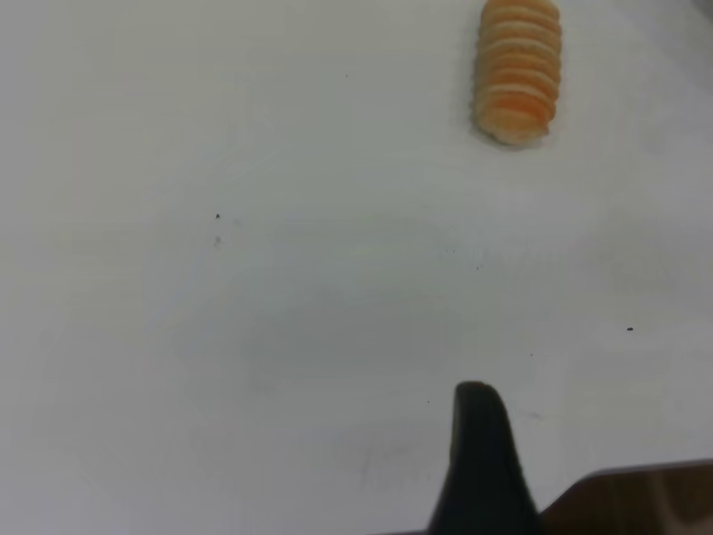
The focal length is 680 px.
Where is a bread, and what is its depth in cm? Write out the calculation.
Location: (520, 32)
Endpoints: (477, 69), (559, 74)
Size in pixels = sqrt((559 - 477)**2 + (74 - 69)**2) = 82 px
True size ~ 6.2 cm
Distance = focal length * true size / size in pixels = 680 * 6.2 / 82 = 51.4 cm
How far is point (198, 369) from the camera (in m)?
0.448
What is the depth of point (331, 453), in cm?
42.1
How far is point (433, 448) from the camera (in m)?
0.420
